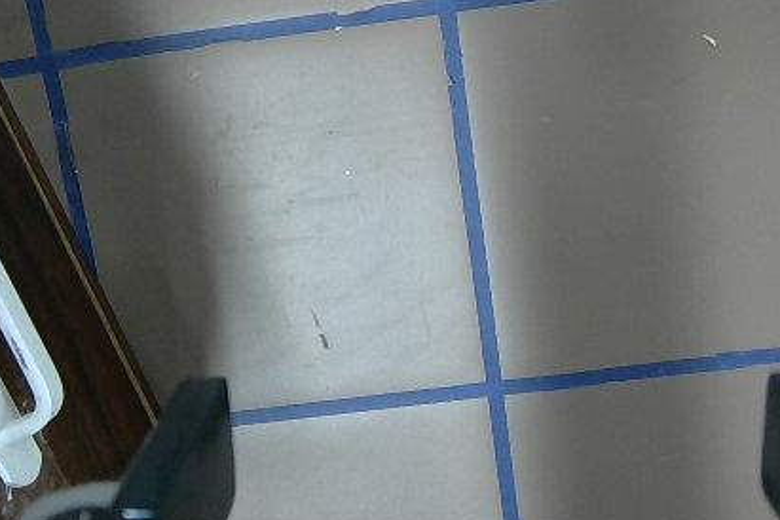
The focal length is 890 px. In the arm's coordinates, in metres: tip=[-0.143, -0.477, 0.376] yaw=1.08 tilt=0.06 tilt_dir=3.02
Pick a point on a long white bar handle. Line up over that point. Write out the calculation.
Long white bar handle: pixel (6, 431)
Going straight down, the gripper lands at: (481, 149)
Gap right in the picture ≈ -0.204 m
Gap up in the picture ≈ -0.099 m
Picture right, in the arm's axes = (cos(yaw), sin(yaw)) = (cos(1.08), sin(1.08)) = (0.471, 0.882)
Picture up, in the arm's axes = (-sin(yaw), cos(yaw)) = (-0.882, 0.471)
Move = gap right × picture right + gap up × picture up = -0.204 × (0.471, 0.882) + (-0.099) × (-0.882, 0.471) = (-0.009, -0.227) m
New position = tip + move = (-0.143, -0.477) + (-0.009, -0.227) = (-0.152, -0.704) m
Length of the move = √((-0.009)² + (-0.227)²) = 0.227 m
Already lined up (within 0.02 m)? 0.227 ≥ 0.02, so no
